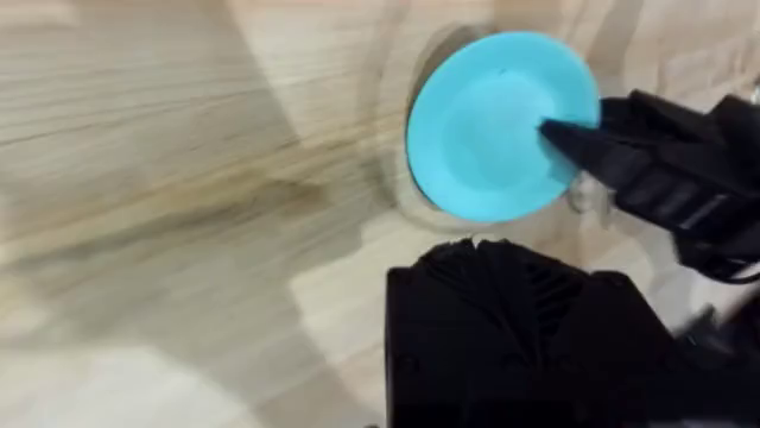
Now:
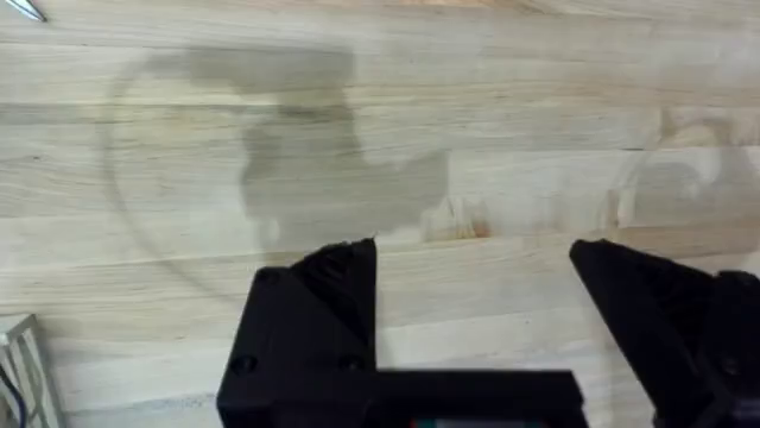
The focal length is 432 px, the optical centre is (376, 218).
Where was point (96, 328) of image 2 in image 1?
out of view
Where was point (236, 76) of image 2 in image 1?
[49, 192]
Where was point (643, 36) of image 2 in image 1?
out of view
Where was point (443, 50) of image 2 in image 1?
[423, 46]
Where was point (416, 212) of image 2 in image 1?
hidden
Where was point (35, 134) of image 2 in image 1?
out of view
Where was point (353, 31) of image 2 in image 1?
[272, 43]
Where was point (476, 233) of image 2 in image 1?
hidden
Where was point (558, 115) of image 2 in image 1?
hidden
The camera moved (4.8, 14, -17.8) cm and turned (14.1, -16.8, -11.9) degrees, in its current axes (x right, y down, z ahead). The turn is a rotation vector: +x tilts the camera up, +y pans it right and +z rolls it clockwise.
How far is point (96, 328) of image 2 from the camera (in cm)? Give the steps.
In image 1: out of view, so can't triangulate
Estimated depth ≈ 39.9 cm
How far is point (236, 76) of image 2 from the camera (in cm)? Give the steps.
In image 1: (49, 192)
Lens distortion: small
Corrected for the turn = (49, 192) rotated by (-14.1, 16.8, 11.9) degrees = (216, 250)
Shift in y = 250 − 76 = 174 px
Pixels from centre = 250 − 218 = 32 px
Depth = (focal length × move down − pixels from centre × move ahead) ÷ shift = (432 × 14 − 32 × (-17.8)) ÷ 174 = (6048 − (-569.6)) ÷ 174 = 6617.6 ÷ 174 = 38.0 cm
